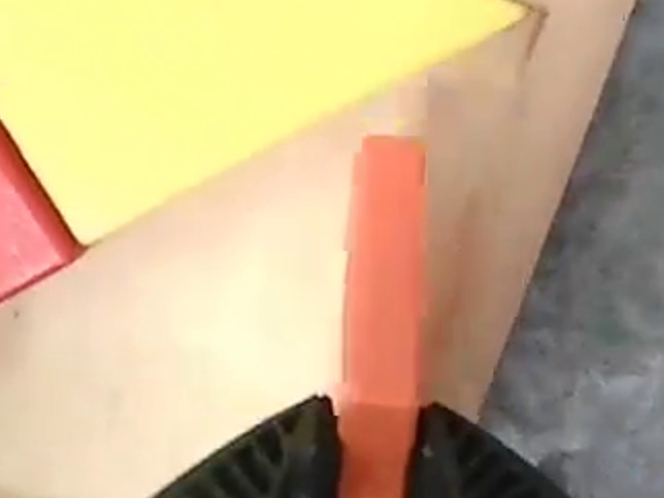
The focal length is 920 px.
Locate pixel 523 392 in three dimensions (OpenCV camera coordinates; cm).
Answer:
(3.0, 2.2, 14.2)

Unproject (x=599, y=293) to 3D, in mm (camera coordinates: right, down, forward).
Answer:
(40, 7, 136)

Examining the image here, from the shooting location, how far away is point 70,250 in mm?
134

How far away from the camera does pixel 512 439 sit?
0.144 meters

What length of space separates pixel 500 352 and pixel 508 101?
0.116 ft

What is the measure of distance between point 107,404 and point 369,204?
61 millimetres

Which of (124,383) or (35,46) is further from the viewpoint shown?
(124,383)

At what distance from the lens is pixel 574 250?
0.135m

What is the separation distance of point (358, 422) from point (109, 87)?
5.5 centimetres

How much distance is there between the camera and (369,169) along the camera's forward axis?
0.115m

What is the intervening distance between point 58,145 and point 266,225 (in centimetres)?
3.0

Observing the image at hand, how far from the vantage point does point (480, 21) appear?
11.9cm

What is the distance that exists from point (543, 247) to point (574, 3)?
36mm

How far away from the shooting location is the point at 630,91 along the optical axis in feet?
0.420

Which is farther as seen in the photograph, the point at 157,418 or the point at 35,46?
the point at 157,418

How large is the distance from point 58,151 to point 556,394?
8.1 cm

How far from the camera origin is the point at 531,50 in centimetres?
12.0

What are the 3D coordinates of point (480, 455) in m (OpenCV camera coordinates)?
(0.018, 0.025, 0.112)

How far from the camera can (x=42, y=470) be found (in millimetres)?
154

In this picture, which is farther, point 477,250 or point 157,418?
point 157,418

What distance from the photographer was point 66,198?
0.131 metres
